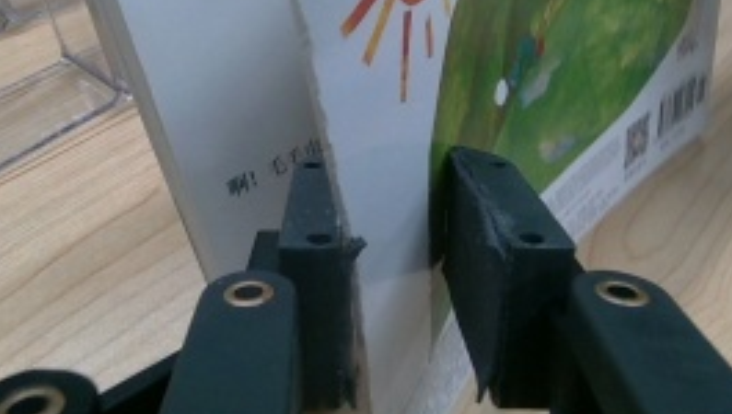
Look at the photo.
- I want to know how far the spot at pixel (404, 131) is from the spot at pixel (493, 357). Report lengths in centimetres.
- About 3.3 cm
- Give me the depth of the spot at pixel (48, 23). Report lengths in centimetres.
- About 28.0 cm
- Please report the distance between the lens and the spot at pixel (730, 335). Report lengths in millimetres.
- About 164 mm
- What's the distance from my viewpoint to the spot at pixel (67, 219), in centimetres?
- About 19.2 cm
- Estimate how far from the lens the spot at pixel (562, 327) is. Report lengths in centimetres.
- About 7.4 cm
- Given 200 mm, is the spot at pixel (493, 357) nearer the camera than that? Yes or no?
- Yes
